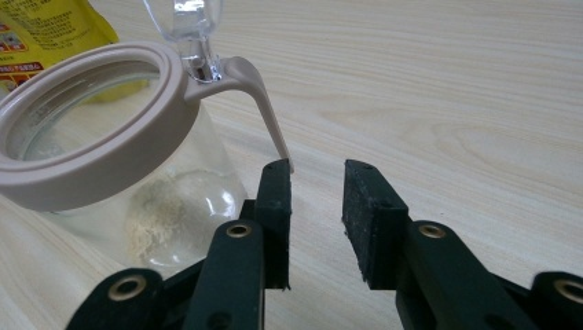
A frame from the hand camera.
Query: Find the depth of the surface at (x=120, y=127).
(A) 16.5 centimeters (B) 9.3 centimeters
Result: B
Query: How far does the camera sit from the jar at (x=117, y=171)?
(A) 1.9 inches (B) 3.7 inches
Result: B
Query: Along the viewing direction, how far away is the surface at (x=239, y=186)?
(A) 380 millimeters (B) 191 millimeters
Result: B
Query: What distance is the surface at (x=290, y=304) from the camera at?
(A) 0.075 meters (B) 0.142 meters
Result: B
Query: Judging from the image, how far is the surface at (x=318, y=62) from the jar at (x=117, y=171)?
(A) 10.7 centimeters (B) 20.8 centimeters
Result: B
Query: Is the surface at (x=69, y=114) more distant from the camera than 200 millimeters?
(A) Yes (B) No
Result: B
